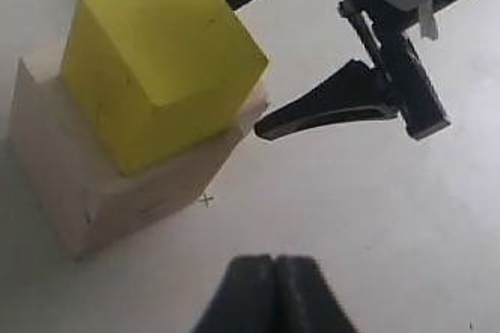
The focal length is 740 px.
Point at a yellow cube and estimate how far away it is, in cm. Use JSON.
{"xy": [163, 65], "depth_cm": 29.2}
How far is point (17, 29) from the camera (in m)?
0.436
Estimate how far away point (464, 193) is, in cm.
49.7
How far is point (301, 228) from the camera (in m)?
0.438
